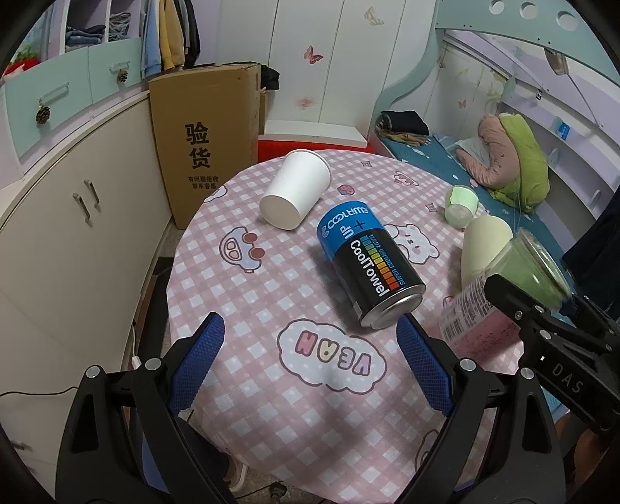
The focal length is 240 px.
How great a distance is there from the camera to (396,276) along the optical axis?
17.1 centimetres

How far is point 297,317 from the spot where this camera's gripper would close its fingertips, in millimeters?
82

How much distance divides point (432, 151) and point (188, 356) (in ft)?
5.538

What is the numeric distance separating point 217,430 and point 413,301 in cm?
18.5

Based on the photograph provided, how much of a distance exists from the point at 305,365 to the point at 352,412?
0.184 ft

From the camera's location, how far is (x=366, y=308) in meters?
0.175

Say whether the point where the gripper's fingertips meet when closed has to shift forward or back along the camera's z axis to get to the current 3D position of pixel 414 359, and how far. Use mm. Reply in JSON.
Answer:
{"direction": "back", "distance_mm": 41}

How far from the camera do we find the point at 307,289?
230 millimetres

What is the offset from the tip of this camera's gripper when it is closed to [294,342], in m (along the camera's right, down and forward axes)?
(-0.013, 0.044, 0.060)

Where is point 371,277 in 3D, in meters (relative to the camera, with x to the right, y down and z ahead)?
(0.046, 0.021, 0.178)

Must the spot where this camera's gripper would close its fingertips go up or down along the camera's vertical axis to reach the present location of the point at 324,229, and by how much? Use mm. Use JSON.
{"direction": "up", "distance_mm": 54}

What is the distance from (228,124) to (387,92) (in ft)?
3.786

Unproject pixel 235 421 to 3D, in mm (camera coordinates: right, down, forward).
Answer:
(-56, 128, 137)

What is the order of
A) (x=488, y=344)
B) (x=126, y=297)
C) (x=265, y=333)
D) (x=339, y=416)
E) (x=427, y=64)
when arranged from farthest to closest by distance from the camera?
1. (x=427, y=64)
2. (x=126, y=297)
3. (x=265, y=333)
4. (x=339, y=416)
5. (x=488, y=344)

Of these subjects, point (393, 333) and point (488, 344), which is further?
point (393, 333)

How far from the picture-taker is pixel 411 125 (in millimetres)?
1284

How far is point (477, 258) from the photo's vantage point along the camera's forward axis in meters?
0.216

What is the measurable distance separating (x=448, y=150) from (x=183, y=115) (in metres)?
1.691

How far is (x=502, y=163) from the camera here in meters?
1.000

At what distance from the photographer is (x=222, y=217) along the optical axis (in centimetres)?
28.4

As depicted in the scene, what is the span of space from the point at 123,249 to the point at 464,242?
99.3 centimetres

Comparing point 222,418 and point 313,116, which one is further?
point 313,116

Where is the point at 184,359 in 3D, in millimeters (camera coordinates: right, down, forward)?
(-47, 41, 73)

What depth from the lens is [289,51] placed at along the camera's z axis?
109.5cm

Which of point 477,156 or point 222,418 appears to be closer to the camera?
point 222,418

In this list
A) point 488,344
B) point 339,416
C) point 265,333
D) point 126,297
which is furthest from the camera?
point 126,297

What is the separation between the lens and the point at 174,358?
0.236 feet
